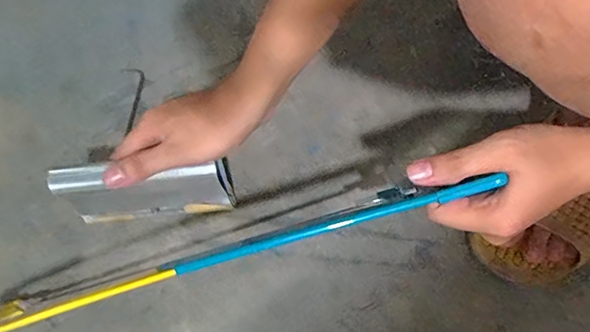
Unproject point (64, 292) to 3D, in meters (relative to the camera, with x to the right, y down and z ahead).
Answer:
(-0.209, 0.114, 0.398)

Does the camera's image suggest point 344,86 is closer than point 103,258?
No

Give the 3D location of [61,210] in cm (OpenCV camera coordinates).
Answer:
(-22.7, 4.3, 42.8)

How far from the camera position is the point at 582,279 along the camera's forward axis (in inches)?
15.01

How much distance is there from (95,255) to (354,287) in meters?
0.244

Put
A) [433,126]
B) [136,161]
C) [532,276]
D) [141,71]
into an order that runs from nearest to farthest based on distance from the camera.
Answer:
[136,161] < [532,276] < [433,126] < [141,71]

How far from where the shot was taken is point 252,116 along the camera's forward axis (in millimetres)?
330

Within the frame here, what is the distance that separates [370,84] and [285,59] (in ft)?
0.649

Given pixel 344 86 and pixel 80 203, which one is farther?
pixel 344 86

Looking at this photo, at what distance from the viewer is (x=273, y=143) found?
455 mm

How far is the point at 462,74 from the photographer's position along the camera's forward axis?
0.483 m

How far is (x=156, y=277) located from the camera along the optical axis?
294 millimetres

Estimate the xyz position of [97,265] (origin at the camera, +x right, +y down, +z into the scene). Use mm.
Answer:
(-185, 93, 411)

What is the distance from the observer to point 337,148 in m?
0.453

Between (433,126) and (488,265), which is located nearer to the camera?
(488,265)

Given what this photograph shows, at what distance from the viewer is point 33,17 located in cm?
57.8

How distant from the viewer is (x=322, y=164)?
1.472ft

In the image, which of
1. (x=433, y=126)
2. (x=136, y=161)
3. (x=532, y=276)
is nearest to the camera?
(x=136, y=161)

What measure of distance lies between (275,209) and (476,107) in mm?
237

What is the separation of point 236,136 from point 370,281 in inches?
7.17

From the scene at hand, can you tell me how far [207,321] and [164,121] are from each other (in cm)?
18.3

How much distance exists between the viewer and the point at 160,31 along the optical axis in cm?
53.3
